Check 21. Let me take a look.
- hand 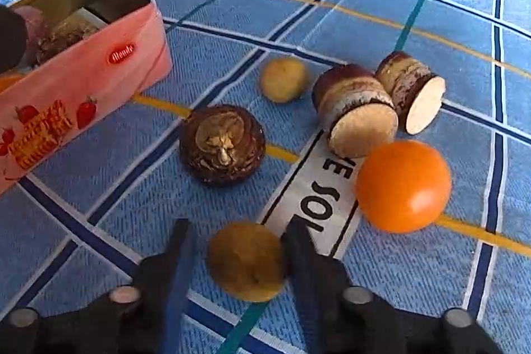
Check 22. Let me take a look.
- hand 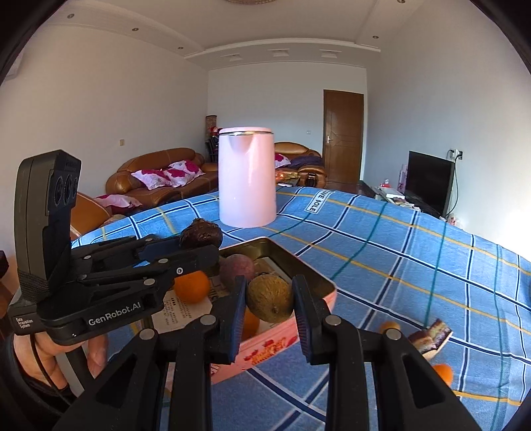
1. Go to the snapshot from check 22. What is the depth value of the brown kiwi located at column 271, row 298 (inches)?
4.0
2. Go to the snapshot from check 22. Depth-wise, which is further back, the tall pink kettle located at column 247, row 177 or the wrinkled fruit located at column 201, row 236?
tall pink kettle
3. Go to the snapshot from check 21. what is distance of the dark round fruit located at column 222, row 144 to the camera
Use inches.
5.3
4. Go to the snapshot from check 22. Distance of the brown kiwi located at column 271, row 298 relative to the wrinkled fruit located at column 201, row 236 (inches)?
3.1
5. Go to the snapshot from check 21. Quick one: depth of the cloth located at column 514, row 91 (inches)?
7.0
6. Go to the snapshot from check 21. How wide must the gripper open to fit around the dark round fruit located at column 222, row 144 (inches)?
1.5
